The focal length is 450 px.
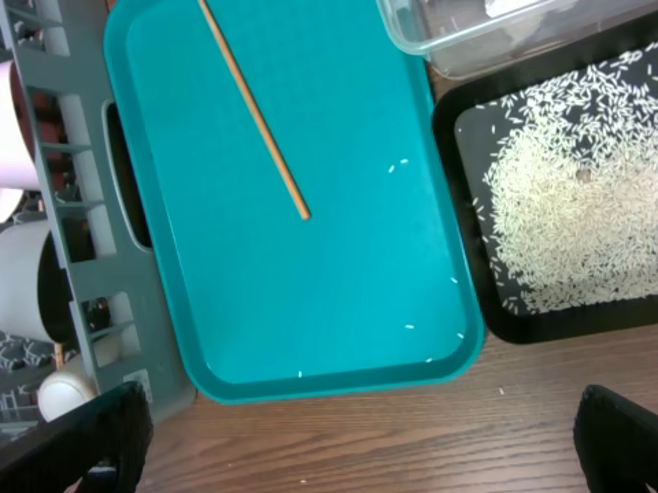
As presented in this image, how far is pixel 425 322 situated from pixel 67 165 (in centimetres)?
34.7

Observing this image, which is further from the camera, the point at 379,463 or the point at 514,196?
the point at 379,463

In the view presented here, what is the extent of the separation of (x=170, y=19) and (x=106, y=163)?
0.495 feet

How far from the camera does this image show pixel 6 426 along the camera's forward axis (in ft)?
1.708

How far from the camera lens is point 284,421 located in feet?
1.444

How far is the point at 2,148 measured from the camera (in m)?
0.384

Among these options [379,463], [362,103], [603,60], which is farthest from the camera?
[379,463]

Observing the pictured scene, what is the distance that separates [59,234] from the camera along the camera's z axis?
1.272 ft

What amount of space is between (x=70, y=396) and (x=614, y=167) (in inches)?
18.49

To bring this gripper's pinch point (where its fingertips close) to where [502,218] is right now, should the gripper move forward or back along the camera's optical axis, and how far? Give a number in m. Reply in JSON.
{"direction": "forward", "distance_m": 0.234}

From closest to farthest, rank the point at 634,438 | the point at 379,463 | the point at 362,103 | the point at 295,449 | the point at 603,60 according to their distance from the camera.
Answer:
the point at 634,438
the point at 603,60
the point at 362,103
the point at 379,463
the point at 295,449

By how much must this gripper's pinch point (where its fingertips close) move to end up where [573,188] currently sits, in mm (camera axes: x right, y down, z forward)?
(169, -76, 211)

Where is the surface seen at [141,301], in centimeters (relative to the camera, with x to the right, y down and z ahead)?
(-17.9, 5.4, 44.1)

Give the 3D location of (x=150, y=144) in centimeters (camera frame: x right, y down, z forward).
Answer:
(-18.0, -10.3, 46.3)

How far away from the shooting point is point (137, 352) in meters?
0.429

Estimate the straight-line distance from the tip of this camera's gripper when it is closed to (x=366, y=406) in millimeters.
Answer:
326

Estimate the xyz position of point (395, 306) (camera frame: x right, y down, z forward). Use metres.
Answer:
(0.057, 0.050, 0.374)

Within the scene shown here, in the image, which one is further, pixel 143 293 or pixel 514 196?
pixel 143 293

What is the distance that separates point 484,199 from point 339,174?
0.403 feet

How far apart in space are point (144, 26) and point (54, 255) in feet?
0.776

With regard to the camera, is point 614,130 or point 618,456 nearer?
point 618,456

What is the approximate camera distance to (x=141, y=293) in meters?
0.443

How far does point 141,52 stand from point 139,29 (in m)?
0.022

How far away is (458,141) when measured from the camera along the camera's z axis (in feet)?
1.104

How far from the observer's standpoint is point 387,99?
35.7cm

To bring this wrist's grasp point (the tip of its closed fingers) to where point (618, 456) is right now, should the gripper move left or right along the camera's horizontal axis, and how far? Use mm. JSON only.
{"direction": "right", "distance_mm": 46}

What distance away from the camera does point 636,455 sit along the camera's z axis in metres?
0.071
